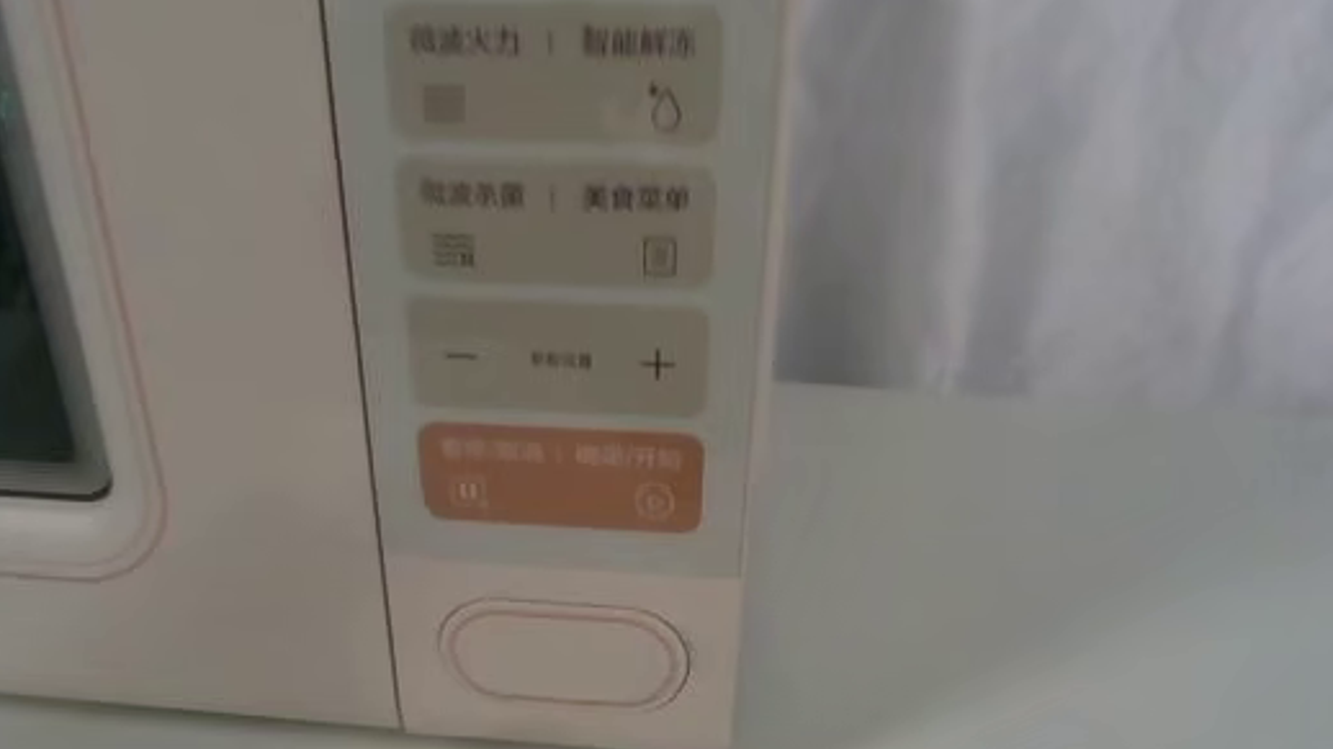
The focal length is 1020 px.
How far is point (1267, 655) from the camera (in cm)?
30.0
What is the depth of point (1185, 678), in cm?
29.2
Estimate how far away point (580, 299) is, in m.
0.193
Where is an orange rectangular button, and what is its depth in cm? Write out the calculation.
Pixel: (500, 474)
Endpoints: (424, 471), (701, 485)
Size in pixels = √((701 - 424)² + (485 - 471)²) = 277 px
Actual size ≈ 5.8 cm
Depth = focal length × actual size / size in pixels = 1020 × 5.8 / 277 = 21.4 cm
